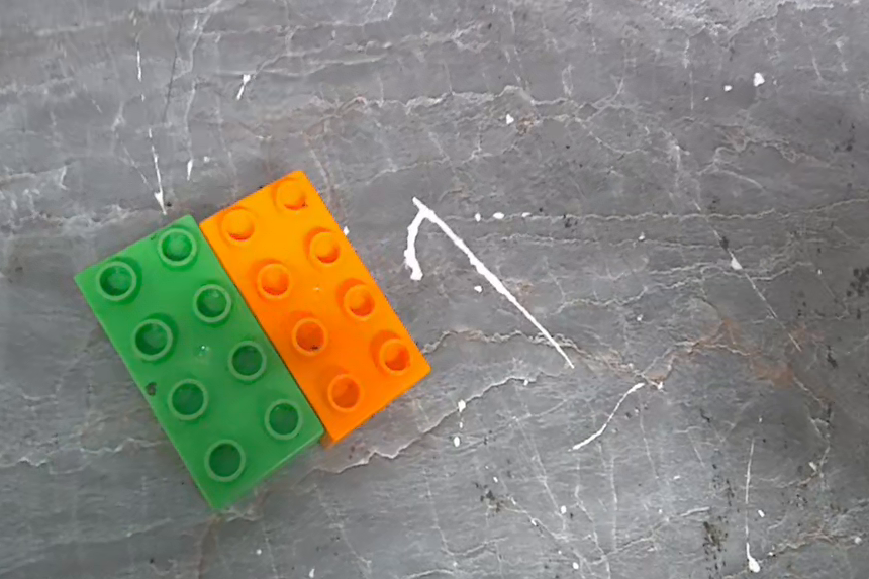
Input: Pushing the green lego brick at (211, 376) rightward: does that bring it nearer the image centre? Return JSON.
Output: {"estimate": "yes"}
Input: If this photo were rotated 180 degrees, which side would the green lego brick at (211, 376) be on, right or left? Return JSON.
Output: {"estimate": "right"}
